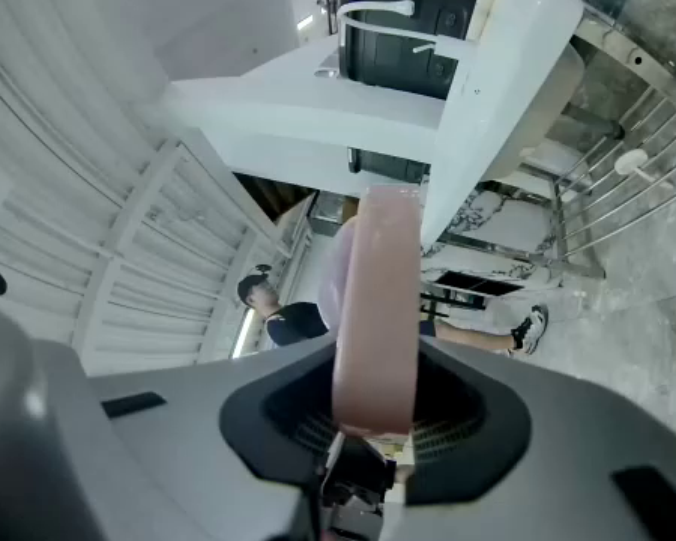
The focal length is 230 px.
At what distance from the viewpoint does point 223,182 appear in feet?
7.602

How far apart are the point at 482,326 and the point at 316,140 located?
6.553 ft

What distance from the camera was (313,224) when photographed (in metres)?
3.098

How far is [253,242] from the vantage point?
3.391 m

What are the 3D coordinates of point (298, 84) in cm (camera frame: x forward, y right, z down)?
(93.7, -24.9, -92.9)

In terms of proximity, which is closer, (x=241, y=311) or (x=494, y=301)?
(x=494, y=301)

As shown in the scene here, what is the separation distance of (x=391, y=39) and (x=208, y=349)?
12.646 feet

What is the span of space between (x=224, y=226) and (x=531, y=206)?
3322 millimetres

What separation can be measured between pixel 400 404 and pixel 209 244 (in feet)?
10.616

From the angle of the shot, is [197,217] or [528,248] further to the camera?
[197,217]

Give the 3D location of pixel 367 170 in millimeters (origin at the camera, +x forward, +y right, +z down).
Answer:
(1675, 216, -793)

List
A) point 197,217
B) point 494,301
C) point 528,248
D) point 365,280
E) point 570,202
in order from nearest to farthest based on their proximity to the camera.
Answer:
point 365,280 < point 570,202 < point 528,248 < point 494,301 < point 197,217

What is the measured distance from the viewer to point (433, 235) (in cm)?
70.3

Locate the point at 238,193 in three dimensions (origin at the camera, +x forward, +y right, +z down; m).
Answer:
(2.612, -1.240, -0.891)

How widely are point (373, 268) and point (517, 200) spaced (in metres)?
1.440

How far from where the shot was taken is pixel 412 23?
0.572 m

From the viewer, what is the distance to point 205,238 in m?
2.715

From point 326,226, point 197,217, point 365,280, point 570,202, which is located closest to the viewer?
point 365,280

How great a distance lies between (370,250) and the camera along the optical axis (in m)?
0.096

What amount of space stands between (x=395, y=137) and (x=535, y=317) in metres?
1.278

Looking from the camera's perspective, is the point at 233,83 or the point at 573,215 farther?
the point at 233,83

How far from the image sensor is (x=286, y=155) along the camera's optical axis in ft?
6.206

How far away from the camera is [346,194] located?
196.9 centimetres
